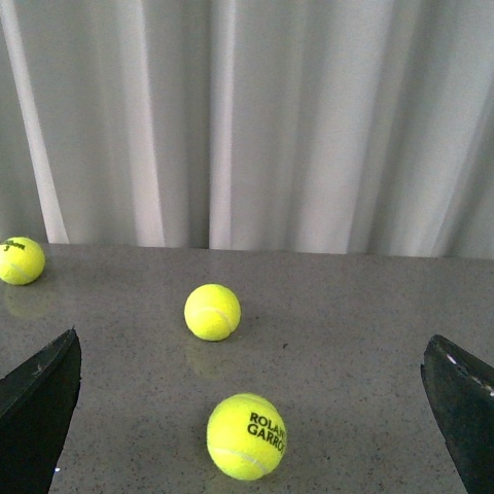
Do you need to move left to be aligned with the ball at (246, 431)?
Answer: no
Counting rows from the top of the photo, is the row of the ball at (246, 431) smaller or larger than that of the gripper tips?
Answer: larger
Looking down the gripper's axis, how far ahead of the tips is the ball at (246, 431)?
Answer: 13.8 cm
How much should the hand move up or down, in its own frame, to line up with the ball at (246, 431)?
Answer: 22.3 cm down
